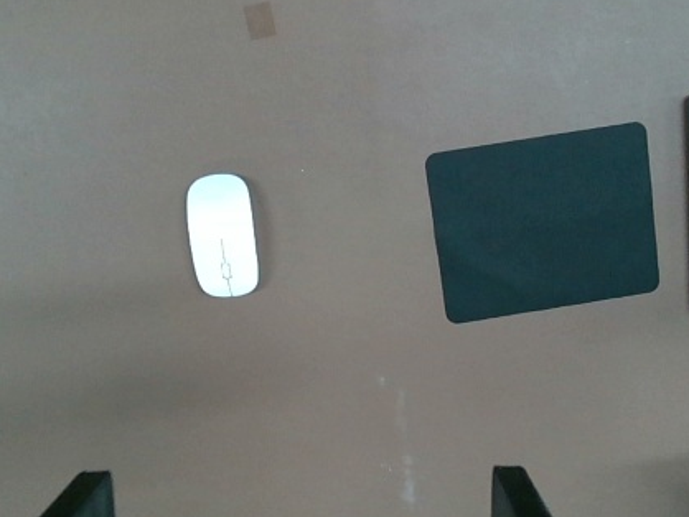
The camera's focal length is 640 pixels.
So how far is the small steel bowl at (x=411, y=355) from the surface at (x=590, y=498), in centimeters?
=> Not found.
Estimate depth: the surface at (x=444, y=397). Report lengths in centimeters.
=> Roughly 62.1 centimeters.
Point to a mouse.
=> (x=223, y=236)
Under 27 centimeters from the camera, the surface at (x=520, y=270)?
=> No.
